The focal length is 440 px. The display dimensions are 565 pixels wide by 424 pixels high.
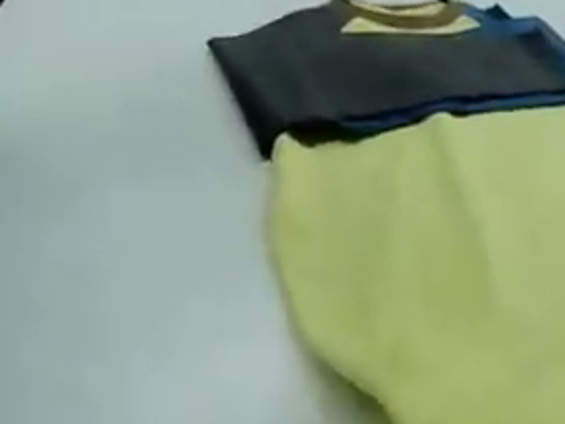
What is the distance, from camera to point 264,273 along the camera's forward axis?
5.71 inches

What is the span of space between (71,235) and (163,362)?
0.216 feet

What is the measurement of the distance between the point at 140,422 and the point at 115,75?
0.515 ft

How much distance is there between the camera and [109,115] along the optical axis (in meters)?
0.190

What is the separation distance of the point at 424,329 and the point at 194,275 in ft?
0.254

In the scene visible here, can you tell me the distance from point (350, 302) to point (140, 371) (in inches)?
2.90

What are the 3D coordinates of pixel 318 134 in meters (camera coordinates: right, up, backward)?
(0.014, 0.032, -0.183)

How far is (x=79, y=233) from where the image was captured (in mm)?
162

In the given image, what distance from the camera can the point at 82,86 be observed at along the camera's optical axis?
0.670 ft

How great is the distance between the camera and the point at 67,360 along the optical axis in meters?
0.140

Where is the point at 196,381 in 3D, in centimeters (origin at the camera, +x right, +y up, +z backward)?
(-3.0, -5.1, -13.1)

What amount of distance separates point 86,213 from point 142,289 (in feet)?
0.146

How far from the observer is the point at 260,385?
0.127m

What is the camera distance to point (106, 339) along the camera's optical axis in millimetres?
141

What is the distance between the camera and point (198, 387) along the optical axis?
130 millimetres

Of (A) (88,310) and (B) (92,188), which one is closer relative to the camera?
(A) (88,310)

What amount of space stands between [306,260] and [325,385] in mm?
41

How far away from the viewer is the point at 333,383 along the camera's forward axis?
0.124 meters

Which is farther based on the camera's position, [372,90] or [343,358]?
[372,90]

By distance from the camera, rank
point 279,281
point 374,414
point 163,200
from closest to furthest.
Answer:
point 374,414 → point 279,281 → point 163,200

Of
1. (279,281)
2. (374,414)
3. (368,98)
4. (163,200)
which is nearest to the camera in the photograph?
(374,414)

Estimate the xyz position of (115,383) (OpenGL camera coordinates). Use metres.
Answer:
(-0.060, -0.054, -0.134)
